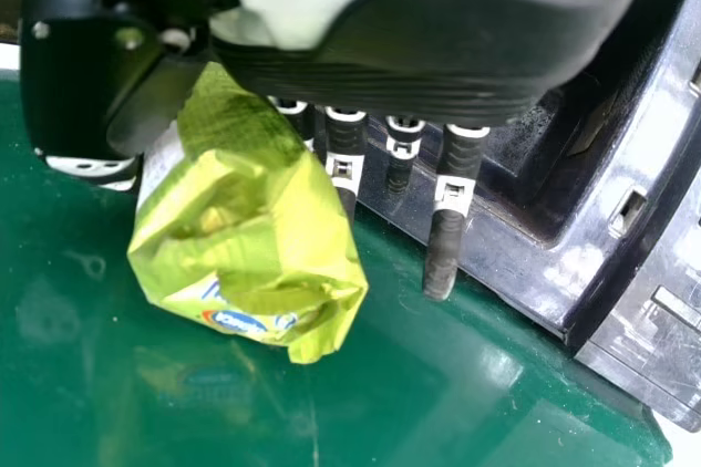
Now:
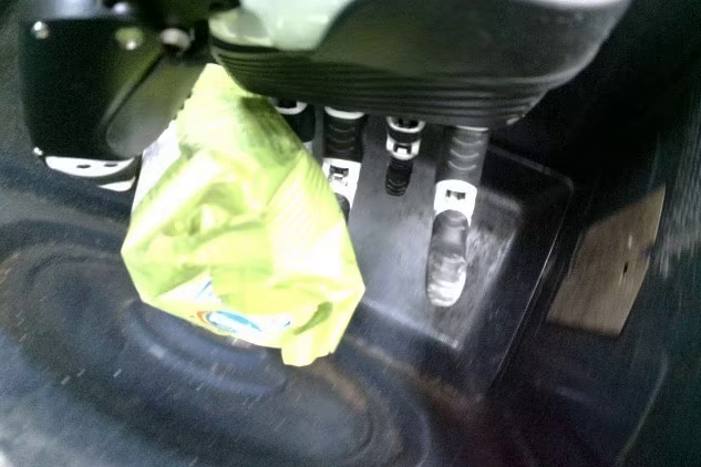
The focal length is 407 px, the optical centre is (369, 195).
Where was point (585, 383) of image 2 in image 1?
[575, 169]
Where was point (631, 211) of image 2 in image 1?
[610, 97]
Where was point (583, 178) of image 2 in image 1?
[606, 75]
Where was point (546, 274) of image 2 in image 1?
[576, 130]
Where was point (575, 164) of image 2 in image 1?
[601, 66]
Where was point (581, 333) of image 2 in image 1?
[579, 151]
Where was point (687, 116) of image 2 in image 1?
[637, 57]
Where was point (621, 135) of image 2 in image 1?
[623, 55]
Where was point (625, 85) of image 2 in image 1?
[622, 31]
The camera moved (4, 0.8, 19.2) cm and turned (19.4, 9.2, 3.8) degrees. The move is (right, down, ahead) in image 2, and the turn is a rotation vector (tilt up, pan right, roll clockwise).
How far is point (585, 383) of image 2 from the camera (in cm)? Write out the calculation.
Match in image 1: (575, 169)
Lens distortion: too large to triangulate
Estimated depth ≈ 12.2 cm
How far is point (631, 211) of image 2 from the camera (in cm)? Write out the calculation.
Match in image 1: (610, 97)
Lens distortion: too large to triangulate
Estimated depth ≈ 14.6 cm
